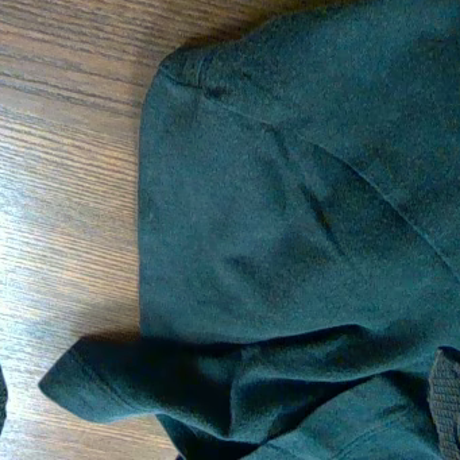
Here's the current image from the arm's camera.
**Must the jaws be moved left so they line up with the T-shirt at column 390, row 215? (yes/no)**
no

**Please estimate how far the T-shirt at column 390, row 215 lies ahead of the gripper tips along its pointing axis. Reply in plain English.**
Roughly 8.4 cm.

